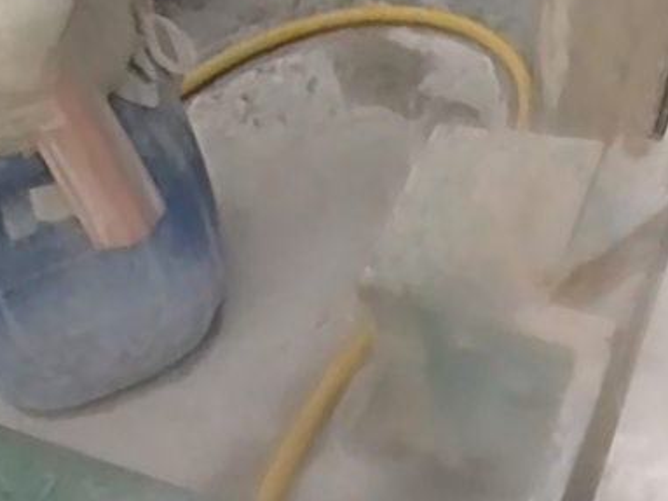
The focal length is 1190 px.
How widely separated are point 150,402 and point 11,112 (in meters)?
0.565

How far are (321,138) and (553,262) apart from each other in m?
0.752

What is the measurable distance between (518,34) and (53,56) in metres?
1.118

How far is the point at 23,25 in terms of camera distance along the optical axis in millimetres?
1203

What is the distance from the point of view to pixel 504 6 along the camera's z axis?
6.993ft

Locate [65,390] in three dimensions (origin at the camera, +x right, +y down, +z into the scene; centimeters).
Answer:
(-35.2, 18.3, 161.3)

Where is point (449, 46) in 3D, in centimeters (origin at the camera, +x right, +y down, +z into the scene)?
(19.9, -35.2, 202.5)

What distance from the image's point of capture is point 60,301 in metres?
1.497

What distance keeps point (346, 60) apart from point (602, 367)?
4.451ft

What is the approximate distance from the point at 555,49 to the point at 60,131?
0.703 m

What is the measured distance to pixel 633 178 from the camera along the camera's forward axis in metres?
1.287

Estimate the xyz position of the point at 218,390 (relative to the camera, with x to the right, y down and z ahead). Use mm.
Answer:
(-158, 192, 1680)

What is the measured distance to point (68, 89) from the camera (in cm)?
125.3

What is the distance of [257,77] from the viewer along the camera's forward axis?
2.040 meters

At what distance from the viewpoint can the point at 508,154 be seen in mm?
1372

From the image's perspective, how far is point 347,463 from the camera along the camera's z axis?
5.138 ft

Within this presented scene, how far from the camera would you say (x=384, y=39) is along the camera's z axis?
2.069 m
